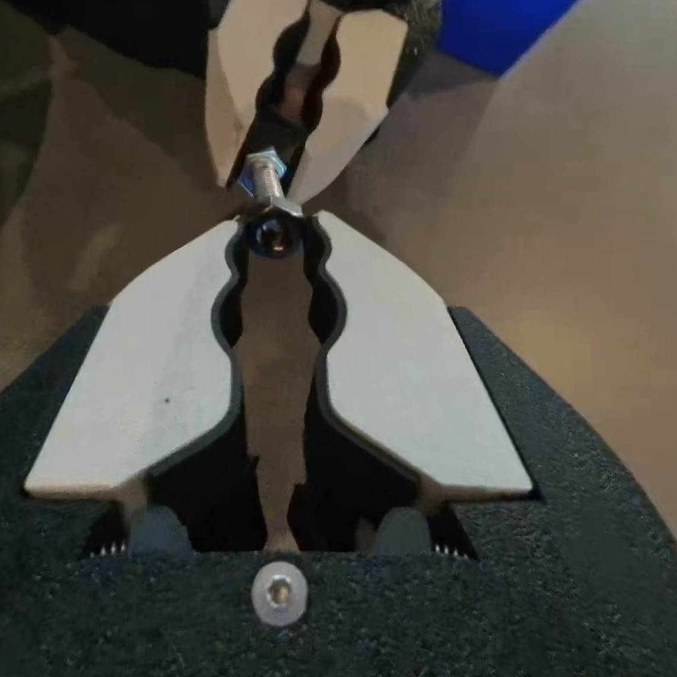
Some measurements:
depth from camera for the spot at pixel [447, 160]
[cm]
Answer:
31.2cm.
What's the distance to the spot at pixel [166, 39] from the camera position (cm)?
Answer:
24.7cm.
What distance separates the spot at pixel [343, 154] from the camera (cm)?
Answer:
16.4cm.
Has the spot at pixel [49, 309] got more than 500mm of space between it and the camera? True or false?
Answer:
False.
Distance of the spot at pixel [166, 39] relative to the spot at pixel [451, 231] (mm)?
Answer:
207mm.
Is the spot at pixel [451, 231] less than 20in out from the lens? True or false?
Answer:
True.
